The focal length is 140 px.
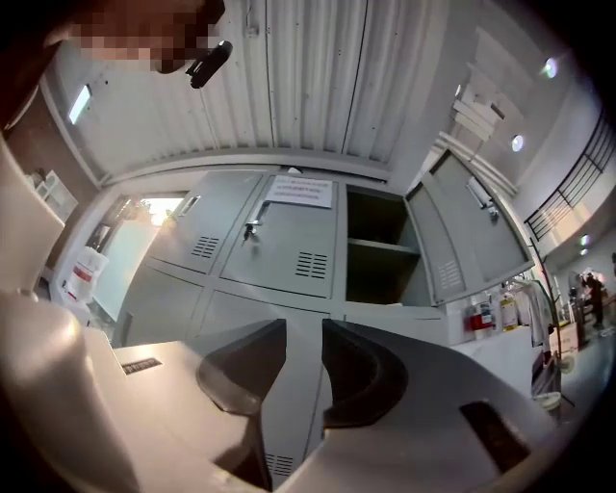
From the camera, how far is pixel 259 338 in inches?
2.96

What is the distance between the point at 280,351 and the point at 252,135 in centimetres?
178.4

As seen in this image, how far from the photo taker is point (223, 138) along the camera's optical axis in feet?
4.172

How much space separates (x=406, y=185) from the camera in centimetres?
120.1

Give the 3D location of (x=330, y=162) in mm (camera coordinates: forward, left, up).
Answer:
(1244, -232, 792)

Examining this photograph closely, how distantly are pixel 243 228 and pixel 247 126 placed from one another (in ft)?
4.837

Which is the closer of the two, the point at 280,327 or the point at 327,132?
the point at 280,327

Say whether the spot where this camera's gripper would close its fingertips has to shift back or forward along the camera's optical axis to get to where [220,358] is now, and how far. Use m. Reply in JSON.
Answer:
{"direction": "back", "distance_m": 0.057}

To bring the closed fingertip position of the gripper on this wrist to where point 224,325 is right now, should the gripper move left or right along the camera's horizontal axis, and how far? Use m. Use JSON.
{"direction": "left", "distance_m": 0.159}

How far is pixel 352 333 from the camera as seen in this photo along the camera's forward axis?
8.3cm

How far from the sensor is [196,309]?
26.4 centimetres

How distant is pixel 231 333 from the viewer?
0.245 feet

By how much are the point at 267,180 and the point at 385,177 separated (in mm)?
1276

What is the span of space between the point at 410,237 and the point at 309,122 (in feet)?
4.424

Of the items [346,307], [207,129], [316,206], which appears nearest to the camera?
[346,307]

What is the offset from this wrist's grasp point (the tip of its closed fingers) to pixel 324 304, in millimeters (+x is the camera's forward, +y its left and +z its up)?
(181, -46, -67)

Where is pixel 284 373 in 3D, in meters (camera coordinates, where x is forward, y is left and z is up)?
(0.216, 0.039, -0.232)

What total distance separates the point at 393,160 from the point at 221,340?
1.703m

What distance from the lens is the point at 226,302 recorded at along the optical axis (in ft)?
0.916

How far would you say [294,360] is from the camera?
0.753 feet

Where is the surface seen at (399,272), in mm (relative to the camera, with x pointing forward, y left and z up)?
(470, -340, -95)

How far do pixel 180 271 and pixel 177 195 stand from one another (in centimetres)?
207.8

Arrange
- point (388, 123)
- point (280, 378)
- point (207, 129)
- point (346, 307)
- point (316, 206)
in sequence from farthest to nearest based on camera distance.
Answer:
point (207, 129) → point (388, 123) → point (316, 206) → point (346, 307) → point (280, 378)

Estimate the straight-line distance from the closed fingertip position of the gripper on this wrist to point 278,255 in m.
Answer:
0.247

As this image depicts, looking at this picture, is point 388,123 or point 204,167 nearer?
point 388,123

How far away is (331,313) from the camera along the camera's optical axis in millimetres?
279

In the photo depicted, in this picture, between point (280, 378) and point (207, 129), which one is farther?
point (207, 129)
